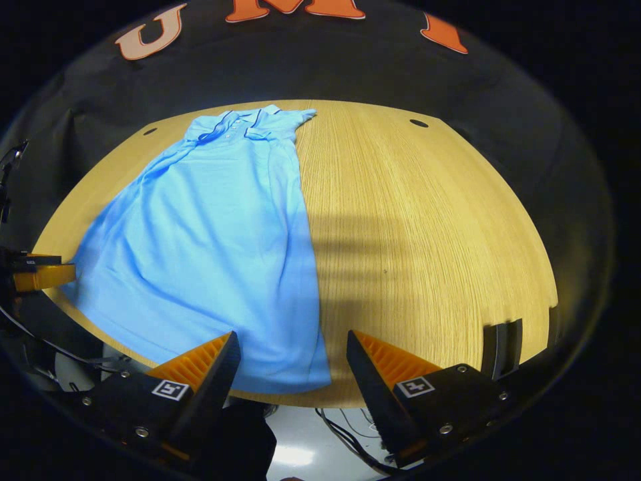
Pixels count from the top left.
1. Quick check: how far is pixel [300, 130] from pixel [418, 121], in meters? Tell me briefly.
It comes to 0.35 metres.
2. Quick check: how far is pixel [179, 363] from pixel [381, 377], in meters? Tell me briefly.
Just about 0.11 metres.
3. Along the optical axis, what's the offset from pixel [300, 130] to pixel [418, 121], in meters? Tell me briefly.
0.10 metres farther.
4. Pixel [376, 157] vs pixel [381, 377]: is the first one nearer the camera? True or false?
false
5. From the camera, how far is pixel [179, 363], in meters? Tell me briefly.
0.08 metres from the camera.
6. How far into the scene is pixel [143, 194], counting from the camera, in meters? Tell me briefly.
I'd say 0.22 metres.
